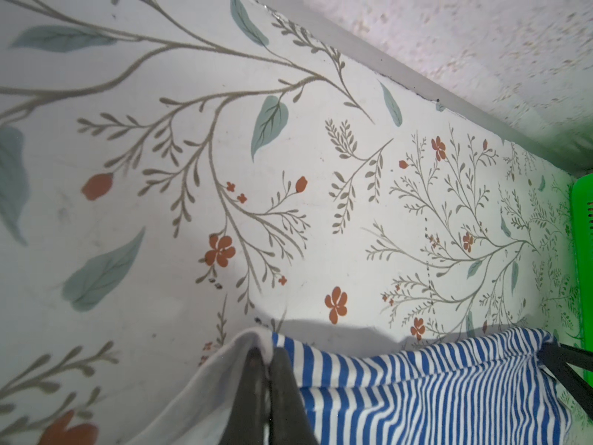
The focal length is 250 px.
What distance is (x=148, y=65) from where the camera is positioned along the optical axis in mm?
89

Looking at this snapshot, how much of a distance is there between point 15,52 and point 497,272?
30.3 centimetres

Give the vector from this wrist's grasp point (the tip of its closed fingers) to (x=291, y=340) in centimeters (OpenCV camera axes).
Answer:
(0.6, -0.1, 1.5)

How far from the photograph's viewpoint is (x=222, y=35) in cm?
10.5

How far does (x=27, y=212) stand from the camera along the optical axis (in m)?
0.068

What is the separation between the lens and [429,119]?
0.592 ft

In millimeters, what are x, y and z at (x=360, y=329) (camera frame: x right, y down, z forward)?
(32, 52, 134)

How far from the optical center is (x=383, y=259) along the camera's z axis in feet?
0.482

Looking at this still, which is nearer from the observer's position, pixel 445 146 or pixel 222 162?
pixel 222 162

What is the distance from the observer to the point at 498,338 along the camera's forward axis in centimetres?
20.8

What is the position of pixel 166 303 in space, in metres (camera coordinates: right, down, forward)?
(-0.047, 0.027, 0.086)

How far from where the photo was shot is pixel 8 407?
0.063 meters

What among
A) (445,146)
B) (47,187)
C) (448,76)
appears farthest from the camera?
(448,76)

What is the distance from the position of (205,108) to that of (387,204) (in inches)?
4.34

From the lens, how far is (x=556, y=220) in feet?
0.927

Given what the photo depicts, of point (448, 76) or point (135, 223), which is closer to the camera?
point (135, 223)

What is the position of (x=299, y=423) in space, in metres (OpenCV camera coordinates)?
(0.000, 0.046, 0.062)

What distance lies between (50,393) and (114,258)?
4.0 centimetres

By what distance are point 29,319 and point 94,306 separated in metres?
0.016

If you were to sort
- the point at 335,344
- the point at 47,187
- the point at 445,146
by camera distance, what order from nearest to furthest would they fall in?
the point at 47,187
the point at 335,344
the point at 445,146

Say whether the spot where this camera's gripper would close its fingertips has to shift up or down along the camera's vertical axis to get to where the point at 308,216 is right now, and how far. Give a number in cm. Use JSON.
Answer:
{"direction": "up", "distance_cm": 5.2}

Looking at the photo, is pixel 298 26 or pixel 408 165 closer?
pixel 298 26

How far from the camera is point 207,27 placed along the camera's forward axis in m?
0.102

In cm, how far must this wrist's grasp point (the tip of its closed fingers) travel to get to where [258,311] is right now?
1.9

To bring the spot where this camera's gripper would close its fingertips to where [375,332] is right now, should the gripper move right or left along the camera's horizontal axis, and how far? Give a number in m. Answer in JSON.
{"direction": "right", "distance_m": 0.051}

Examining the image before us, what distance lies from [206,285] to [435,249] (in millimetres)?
150
